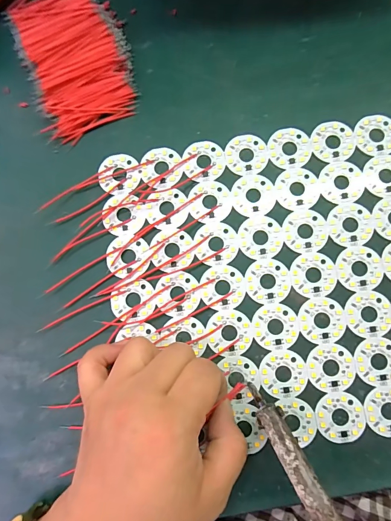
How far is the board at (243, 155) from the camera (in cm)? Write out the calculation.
Edges: (224, 155), (268, 155)
True size ≈ 3.1 cm
Size in pixels = 268 - 224 = 44 px
Focal length ≈ 350 px
Depth = focal length × true size / size in pixels = 350 × 3.1 / 44 = 24.7 cm
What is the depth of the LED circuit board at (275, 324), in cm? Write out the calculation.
Edges: (252, 327), (299, 327)
True size ≈ 3.1 cm
Size in pixels = 299 - 252 = 47 px
Depth = focal length × true size / size in pixels = 350 × 3.1 / 47 = 23.1 cm
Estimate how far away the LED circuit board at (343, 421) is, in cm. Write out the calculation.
Edges: (340, 391), (340, 443)
True size ≈ 3.3 cm
Size in pixels = 443 - 391 = 52 px
Depth = focal length × true size / size in pixels = 350 × 3.3 / 52 = 22.2 cm
